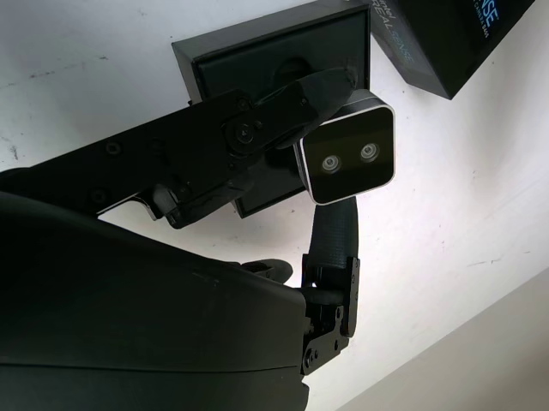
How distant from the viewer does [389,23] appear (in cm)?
17.6

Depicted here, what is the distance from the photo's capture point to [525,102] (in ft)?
1.03

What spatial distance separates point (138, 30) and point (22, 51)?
46 millimetres

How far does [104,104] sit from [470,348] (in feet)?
2.75

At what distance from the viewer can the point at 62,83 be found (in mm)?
147

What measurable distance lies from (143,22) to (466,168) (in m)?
0.31

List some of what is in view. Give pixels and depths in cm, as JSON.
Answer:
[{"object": "box", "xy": [235, 75], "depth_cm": 14.1}]

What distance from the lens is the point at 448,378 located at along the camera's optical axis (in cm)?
72.9

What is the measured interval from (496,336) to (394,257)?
59.8cm

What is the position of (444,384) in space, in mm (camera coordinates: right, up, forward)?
(357, -392, 731)

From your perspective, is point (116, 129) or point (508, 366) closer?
point (116, 129)

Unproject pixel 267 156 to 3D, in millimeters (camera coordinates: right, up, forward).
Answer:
(-7, 25, 169)

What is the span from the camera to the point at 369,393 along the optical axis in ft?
2.02

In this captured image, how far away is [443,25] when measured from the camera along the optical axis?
6.86 inches

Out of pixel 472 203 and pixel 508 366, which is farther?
pixel 508 366

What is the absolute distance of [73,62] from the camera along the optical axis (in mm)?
145

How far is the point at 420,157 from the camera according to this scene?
289 mm

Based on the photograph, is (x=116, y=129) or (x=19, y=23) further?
(x=116, y=129)
